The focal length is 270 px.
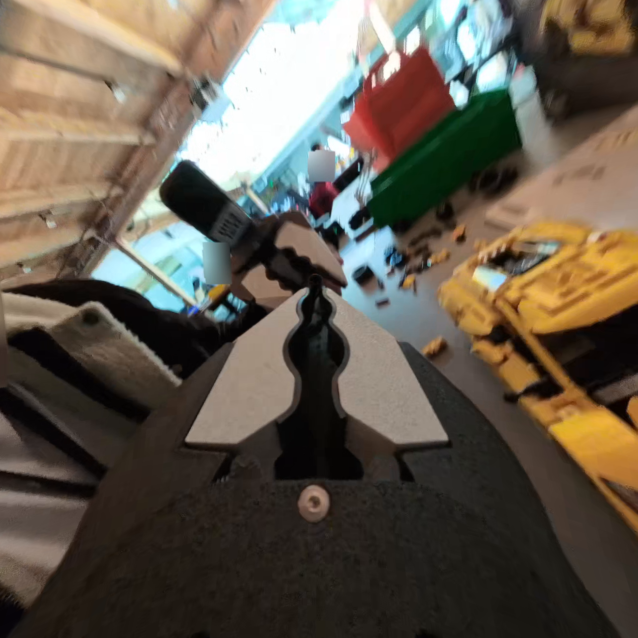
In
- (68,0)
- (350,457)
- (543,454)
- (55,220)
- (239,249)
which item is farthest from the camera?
(55,220)

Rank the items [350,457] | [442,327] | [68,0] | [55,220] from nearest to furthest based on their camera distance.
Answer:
[350,457], [442,327], [68,0], [55,220]

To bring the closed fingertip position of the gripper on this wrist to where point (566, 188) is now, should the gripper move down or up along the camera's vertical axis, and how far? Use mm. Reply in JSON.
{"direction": "up", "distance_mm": 136}

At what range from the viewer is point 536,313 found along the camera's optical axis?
0.16 metres

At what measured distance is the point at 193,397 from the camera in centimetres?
7.5

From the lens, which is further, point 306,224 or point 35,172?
point 35,172

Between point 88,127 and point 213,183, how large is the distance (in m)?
4.97

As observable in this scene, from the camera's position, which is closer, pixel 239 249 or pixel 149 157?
pixel 239 249

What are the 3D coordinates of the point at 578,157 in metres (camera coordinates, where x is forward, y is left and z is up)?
(0.333, -0.323, 0.201)

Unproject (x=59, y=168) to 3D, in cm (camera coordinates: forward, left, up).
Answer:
(369.2, 357.3, 207.9)

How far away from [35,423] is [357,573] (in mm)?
322

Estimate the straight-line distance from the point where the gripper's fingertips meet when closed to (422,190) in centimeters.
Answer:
50.3

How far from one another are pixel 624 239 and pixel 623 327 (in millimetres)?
50

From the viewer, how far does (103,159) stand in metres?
4.18

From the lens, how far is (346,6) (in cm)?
444.6

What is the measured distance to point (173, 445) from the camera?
6.3 cm

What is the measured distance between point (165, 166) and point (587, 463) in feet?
19.39

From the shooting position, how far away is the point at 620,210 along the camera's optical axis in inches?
9.40

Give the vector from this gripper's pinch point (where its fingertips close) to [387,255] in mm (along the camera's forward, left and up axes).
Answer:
(369, -135, 109)

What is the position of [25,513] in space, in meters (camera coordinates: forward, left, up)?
(0.205, 0.225, -0.149)

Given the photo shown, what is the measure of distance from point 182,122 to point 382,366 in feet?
18.46

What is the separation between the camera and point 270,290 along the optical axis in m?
0.20

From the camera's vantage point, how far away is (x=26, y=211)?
344.5 centimetres

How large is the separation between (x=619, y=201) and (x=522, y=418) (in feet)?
0.76

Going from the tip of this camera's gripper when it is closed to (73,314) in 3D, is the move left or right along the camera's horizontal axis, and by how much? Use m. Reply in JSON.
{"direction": "left", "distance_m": 0.228}

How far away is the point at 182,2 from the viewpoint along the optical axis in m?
3.31

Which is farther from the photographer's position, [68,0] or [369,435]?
[68,0]
